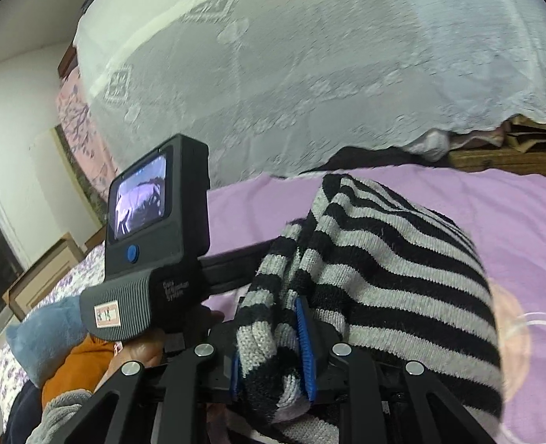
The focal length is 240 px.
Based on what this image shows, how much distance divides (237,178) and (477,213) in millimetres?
600

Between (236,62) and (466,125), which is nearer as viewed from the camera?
(466,125)

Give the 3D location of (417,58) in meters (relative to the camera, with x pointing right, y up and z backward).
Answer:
(0.301, 0.354, -0.358)

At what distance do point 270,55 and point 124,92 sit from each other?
517mm

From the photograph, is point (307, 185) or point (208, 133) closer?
point (307, 185)

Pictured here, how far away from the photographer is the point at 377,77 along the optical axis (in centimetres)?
42.8

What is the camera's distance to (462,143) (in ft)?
1.333

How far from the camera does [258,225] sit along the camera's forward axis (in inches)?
14.95

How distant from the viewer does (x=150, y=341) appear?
85 millimetres

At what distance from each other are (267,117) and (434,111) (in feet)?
1.314

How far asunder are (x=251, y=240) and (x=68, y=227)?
57.63 inches

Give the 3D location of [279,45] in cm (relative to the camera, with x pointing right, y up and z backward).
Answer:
(1.6, 42.0, -46.6)

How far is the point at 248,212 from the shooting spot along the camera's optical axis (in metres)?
0.426

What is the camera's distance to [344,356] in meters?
0.071

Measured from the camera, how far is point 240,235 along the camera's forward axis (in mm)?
376

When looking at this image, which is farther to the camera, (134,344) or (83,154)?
(83,154)

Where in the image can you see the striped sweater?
(397, 282)

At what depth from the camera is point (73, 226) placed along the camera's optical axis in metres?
1.153
